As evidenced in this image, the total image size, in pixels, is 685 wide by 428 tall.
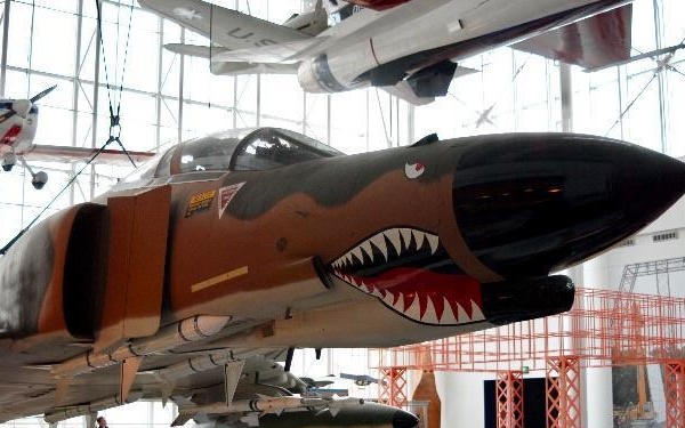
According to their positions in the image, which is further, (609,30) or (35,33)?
(35,33)

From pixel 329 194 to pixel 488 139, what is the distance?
31.1 inches

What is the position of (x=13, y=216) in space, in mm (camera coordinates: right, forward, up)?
(-8123, 22219, -56)

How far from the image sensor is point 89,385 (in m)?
7.61

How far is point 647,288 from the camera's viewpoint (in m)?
18.3

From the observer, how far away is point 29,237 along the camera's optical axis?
5.23m

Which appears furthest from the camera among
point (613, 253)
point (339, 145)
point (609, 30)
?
point (339, 145)

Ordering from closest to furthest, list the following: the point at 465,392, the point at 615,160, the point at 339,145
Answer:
the point at 615,160 → the point at 465,392 → the point at 339,145

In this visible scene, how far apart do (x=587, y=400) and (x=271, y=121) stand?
38.1 feet

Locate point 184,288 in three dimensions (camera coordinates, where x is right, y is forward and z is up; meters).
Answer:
(-0.79, 4.48, -0.37)

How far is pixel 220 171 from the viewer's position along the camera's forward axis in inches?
191

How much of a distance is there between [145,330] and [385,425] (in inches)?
216

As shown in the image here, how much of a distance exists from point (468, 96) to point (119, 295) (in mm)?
21364

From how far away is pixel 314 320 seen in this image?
4285 millimetres

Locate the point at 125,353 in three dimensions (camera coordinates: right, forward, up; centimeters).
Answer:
(-116, 481, -74)

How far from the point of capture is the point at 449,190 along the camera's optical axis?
3.38m

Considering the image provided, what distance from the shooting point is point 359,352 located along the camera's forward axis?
25.8 m

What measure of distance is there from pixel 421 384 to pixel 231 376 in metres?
11.2

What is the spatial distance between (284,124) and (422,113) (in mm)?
3998

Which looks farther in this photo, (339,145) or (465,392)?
(339,145)

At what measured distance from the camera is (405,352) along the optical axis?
18.6 meters

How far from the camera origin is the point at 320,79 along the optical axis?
1471 cm

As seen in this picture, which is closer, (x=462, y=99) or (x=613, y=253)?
(x=613, y=253)
